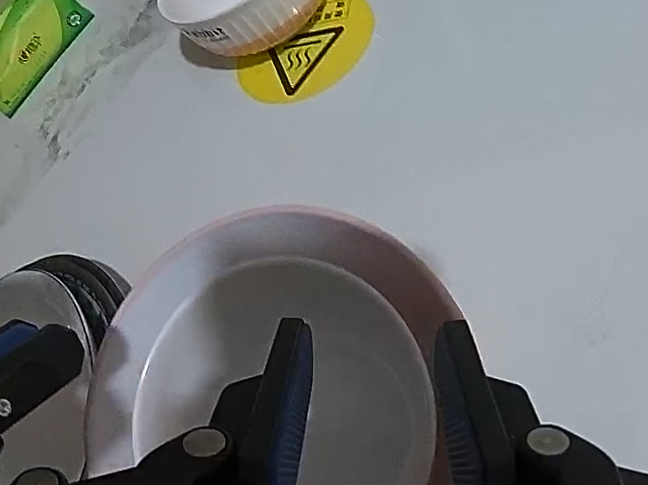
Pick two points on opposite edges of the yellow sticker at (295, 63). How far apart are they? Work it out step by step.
Real size ~ 9.4 cm
Opposite edges: (253, 98), (368, 6)
Size in pixels = sqrt((368 - 253)**2 + (98 - 6)**2) = 147 px
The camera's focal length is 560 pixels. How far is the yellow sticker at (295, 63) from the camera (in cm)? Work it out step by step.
Distance from the camera = focal length * real size / size in pixels = 560 * 9.4 / 147 = 35.8 cm
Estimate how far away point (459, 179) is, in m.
0.266
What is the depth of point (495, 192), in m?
0.256
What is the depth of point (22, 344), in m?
0.143
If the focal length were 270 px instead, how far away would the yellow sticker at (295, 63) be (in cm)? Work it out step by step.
Distance from the camera = focal length * real size / size in pixels = 270 * 9.4 / 147 = 17.3 cm
